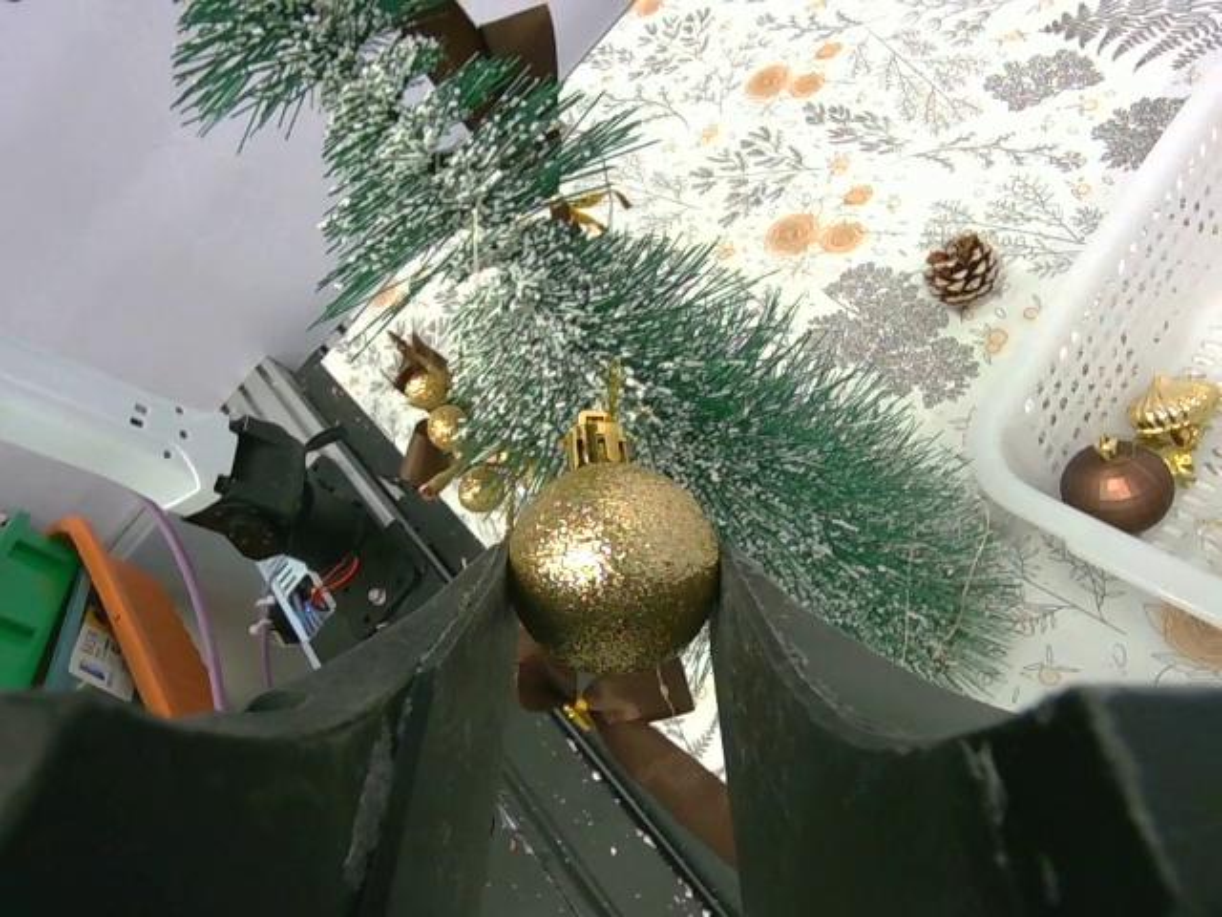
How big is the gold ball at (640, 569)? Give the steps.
Real size ≈ 3.6 cm
Endpoints: (510, 569), (718, 569)
Size in pixels = 718 − 510 = 208 px
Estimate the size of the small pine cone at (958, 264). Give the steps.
Real size ≈ 3.8 cm
Endpoints: (946, 245), (979, 297)
Size in pixels = √((979 − 946)² + (297 − 245)²) = 62 px
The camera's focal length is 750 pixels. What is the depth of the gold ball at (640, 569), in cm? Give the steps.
Depth = focal length × real size / size in pixels = 750 × 3.6 / 208 = 13.0 cm
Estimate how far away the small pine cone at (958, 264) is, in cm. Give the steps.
Depth = focal length × real size / size in pixels = 750 × 3.8 / 62 = 46.0 cm
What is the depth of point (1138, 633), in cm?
36.6
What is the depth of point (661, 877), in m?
0.42
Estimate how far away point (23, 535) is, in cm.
62.0
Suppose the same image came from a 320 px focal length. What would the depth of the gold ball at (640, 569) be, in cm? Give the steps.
Depth = focal length × real size / size in pixels = 320 × 3.6 / 208 = 5.5 cm
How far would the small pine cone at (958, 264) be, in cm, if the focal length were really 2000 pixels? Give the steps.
Depth = focal length × real size / size in pixels = 2000 × 3.8 / 62 = 122.6 cm
